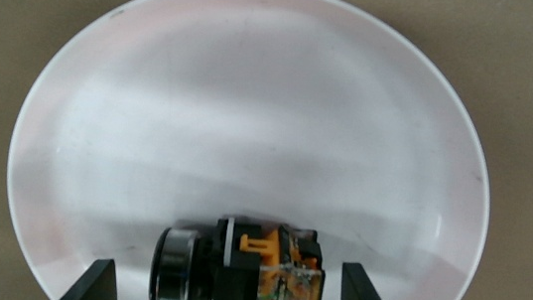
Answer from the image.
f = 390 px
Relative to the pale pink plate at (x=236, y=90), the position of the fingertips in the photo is lower.
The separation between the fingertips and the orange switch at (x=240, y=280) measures 2.0cm.
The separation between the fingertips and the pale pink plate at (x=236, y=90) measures 7.7cm.
